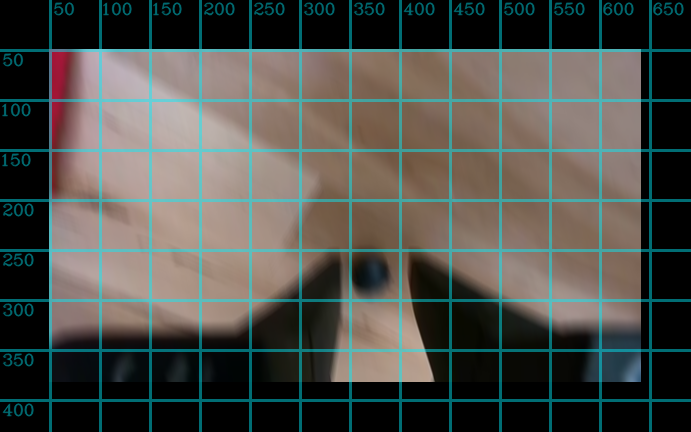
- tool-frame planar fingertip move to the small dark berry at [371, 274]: left 0.003 meters / down 0.004 meters
